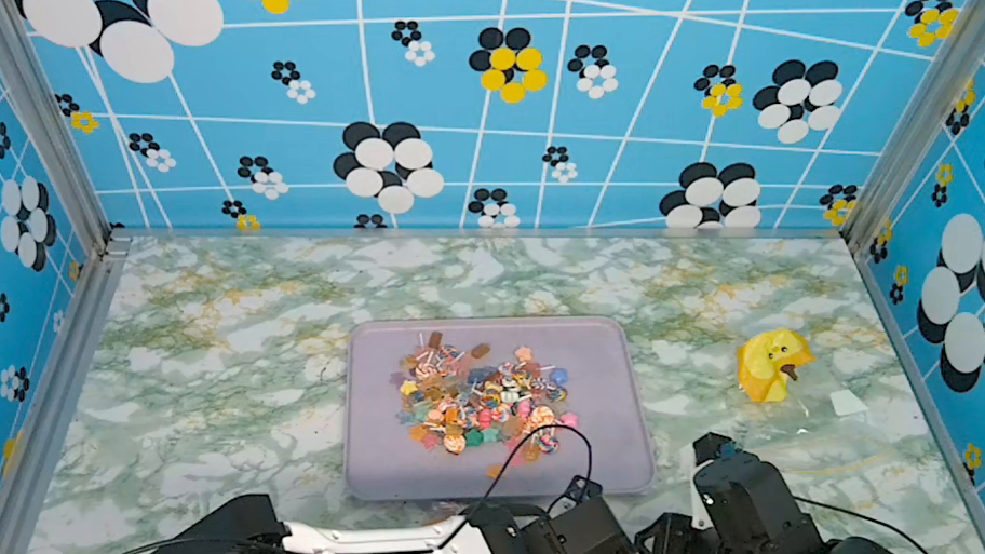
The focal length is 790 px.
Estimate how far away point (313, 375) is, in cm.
107.1
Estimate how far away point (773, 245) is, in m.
1.223
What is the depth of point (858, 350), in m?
1.088
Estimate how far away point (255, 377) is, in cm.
106.9
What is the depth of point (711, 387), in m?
1.053
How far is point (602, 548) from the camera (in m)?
0.661
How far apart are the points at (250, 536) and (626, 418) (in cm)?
64.7
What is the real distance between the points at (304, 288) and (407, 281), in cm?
15.3
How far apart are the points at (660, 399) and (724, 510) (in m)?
0.405
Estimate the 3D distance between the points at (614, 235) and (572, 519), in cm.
65.4
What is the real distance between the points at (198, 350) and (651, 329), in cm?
63.3
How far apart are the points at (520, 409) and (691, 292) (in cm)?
34.4
